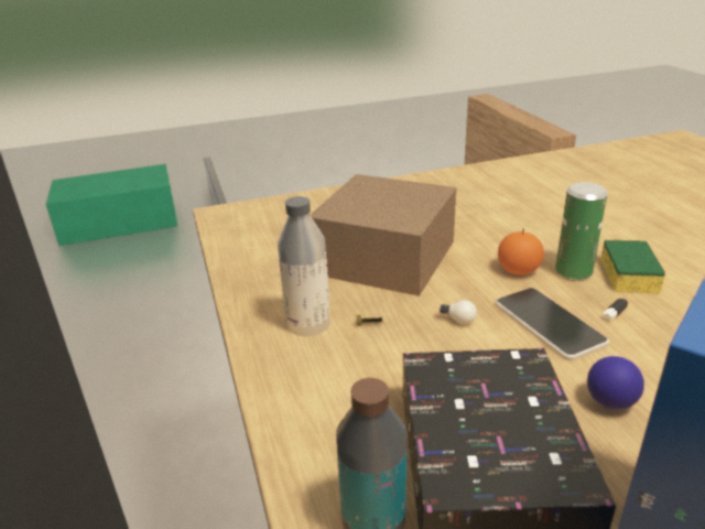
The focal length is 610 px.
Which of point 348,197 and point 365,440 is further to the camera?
point 348,197

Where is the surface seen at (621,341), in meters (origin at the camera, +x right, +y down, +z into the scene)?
(0.333, 0.095, 0.755)

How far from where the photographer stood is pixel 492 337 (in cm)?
77.0

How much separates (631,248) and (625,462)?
1.277 ft

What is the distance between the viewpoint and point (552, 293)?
2.794ft

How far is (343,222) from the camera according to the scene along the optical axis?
85.2 centimetres

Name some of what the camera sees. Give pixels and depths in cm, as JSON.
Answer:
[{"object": "phone", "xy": [552, 324], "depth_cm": 77.6}, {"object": "plug", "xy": [616, 309], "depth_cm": 79.0}, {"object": "bulb", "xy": [459, 311], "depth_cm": 78.0}, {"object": "can", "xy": [581, 230], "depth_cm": 83.4}]

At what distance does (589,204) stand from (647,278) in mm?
132

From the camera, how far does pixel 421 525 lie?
1.663 ft

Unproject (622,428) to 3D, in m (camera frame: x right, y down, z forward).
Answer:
(0.280, 0.169, 0.630)

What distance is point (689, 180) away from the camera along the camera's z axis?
1.17 metres

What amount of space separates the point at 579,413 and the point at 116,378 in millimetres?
1876

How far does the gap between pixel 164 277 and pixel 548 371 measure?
2.39 metres

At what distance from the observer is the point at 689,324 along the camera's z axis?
0.32 metres

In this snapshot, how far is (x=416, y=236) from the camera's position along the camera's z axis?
81.1 centimetres

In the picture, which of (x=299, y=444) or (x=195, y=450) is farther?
(x=195, y=450)

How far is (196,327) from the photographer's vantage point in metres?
2.41

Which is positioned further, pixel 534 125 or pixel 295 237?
pixel 534 125
